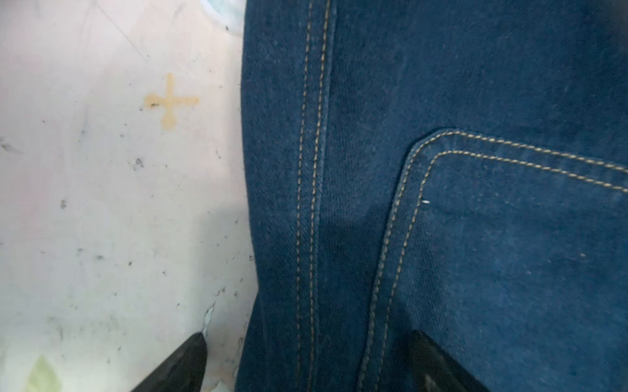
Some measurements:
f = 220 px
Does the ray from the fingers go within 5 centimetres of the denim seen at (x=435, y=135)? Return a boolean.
False
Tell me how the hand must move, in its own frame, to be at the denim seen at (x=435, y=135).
Right: 5.6 centimetres, up: 7.3 centimetres and forward: 3.5 centimetres
